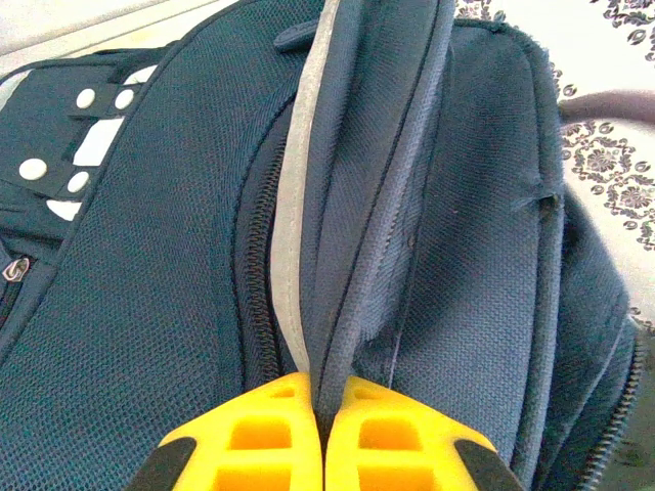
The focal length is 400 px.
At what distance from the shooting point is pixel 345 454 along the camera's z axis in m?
0.060

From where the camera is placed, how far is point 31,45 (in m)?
0.393

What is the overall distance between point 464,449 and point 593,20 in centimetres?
50.2

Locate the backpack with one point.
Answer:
(155, 308)

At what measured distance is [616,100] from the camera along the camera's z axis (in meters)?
0.428

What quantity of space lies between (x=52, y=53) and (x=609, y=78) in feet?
1.887

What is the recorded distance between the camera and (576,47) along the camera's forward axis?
1.401 ft

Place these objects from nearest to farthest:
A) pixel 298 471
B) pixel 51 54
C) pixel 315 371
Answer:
pixel 298 471 → pixel 315 371 → pixel 51 54

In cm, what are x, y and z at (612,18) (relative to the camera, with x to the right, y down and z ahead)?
(28.8, -22.7, 39.4)

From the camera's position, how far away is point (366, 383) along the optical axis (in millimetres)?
86

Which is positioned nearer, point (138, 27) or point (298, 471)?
point (298, 471)

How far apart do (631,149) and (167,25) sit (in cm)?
53.8

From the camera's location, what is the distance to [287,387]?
8.4cm

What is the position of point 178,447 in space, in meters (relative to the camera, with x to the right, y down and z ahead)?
(-0.022, 0.031, 0.062)

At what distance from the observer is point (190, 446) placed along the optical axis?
62mm

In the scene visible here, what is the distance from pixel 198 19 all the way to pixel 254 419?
1.666ft

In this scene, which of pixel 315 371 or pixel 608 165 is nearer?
pixel 315 371

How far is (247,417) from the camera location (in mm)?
72
